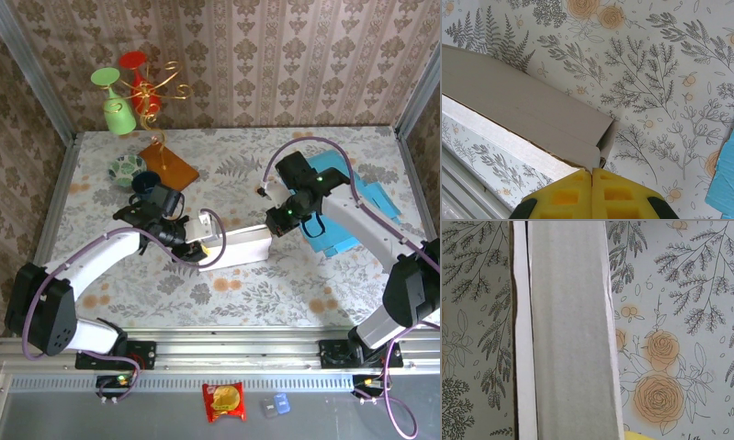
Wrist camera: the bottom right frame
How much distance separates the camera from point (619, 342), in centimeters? Around 21.9 centimetres.
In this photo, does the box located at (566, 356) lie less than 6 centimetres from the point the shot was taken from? Nope.
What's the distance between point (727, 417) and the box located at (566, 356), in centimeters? Around 18.2 centimetres.
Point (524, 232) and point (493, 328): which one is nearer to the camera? Point (524, 232).
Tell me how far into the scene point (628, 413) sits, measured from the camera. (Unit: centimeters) Around 20.1 centimetres.
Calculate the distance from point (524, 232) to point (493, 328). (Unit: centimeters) Around 15.3 centimetres.
